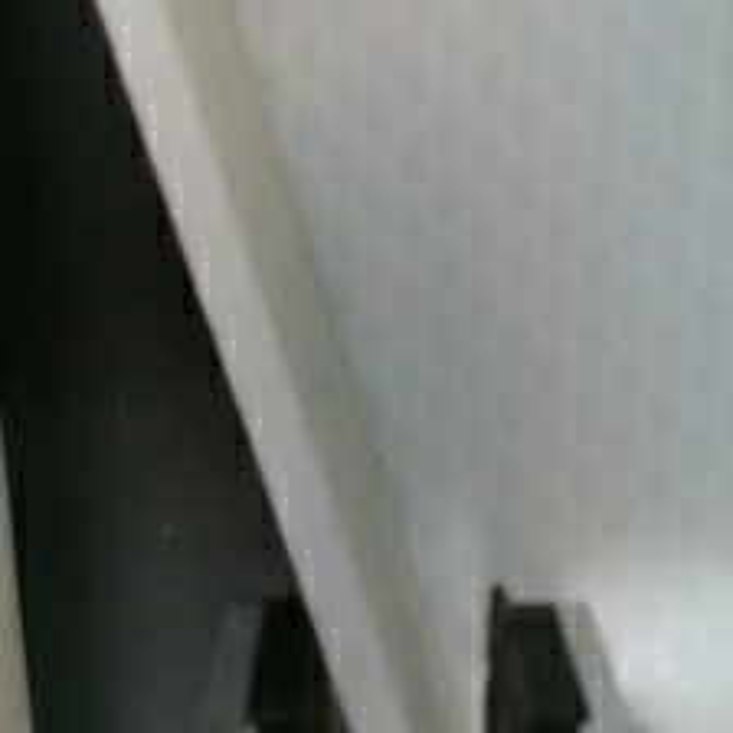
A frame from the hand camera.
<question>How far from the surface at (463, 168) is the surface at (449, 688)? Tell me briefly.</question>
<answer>About 5.3cm.</answer>
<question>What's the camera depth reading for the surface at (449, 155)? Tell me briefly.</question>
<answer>8.6cm or so.</answer>
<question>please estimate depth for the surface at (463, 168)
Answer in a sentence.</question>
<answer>It's roughly 8.6cm from the lens.</answer>
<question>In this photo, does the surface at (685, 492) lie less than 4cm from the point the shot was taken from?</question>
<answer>No.</answer>
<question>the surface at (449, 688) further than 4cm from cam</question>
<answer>Yes.</answer>
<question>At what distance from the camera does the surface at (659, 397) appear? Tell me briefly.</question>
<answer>Maybe 8.6cm.</answer>
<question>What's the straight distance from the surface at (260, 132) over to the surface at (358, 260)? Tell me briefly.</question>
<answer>About 2.0cm, straight-line.</answer>
